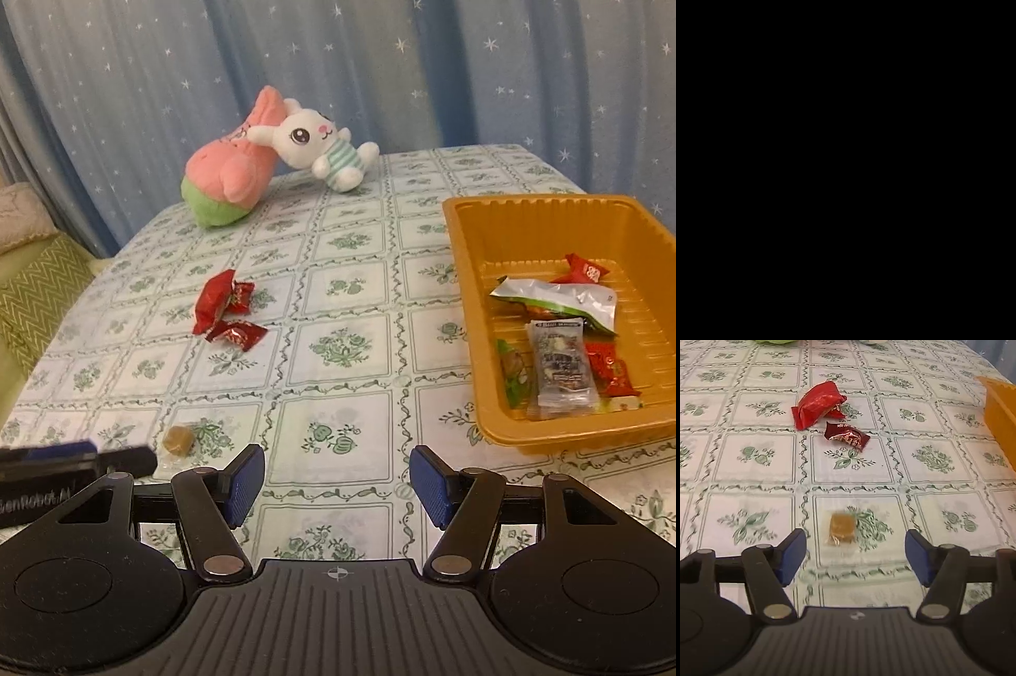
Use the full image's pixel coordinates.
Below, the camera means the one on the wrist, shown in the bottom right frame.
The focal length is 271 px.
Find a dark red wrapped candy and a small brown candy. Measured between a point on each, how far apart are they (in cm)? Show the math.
Dark red wrapped candy: pixel (847, 435), depth ≈ 29.5 cm
Small brown candy: pixel (841, 527), depth ≈ 22.1 cm
Gap in the image plane ≈ 8.5 cm
Depth gap = 29.5 - 22.1 = 7.4 cm
Distance = sqrt(gap in the image plane^2 + depth gap^2) = sqrt(8.5^2 + 7.4^2) = 11.3 cm
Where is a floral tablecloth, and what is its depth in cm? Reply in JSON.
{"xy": [684, 457], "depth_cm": 24.9}
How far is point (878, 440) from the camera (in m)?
0.322
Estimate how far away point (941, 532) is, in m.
0.242
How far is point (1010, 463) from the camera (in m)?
0.336
